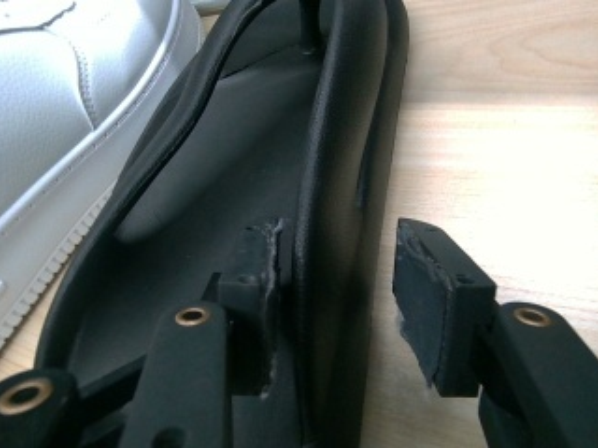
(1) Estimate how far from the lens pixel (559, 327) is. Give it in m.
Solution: 0.063 m
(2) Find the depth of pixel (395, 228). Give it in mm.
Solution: 139 mm
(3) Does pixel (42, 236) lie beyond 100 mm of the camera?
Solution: yes
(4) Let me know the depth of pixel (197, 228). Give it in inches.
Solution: 6.2 in
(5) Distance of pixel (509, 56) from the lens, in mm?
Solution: 168 mm
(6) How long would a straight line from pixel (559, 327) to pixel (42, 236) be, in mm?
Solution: 186 mm
